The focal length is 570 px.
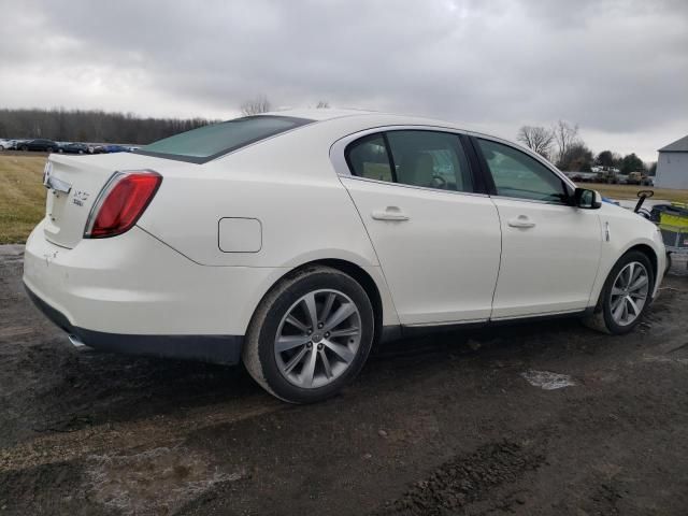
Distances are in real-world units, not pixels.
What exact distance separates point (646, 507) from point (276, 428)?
1705mm

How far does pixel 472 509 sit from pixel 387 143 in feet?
6.79

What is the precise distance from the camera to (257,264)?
110 inches

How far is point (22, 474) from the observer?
7.77 feet

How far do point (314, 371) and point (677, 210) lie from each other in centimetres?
669

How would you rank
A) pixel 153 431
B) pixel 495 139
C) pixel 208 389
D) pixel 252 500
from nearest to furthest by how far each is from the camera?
pixel 252 500 → pixel 153 431 → pixel 208 389 → pixel 495 139

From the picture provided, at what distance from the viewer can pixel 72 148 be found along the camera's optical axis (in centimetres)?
6203

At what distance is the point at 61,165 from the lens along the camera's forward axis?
3.12 metres

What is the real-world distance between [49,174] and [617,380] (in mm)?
3774

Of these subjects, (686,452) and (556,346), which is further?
(556,346)

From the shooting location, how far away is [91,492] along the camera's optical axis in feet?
7.48

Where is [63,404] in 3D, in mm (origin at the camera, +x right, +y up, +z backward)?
(-1466, -768, -2988)

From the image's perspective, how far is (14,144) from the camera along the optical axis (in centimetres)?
6344

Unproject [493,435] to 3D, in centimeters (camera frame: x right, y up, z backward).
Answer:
(78, -92, -296)

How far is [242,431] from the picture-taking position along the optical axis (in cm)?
284

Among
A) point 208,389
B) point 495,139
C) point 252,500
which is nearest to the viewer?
point 252,500

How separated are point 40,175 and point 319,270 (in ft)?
77.4

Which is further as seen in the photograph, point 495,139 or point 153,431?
point 495,139

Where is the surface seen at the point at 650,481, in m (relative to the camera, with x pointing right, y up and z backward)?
(1.41, -1.03, -2.63)

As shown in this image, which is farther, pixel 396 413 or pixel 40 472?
pixel 396 413

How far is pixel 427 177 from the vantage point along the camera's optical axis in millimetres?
3559

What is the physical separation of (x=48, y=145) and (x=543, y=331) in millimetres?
70249

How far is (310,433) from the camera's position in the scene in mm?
2871
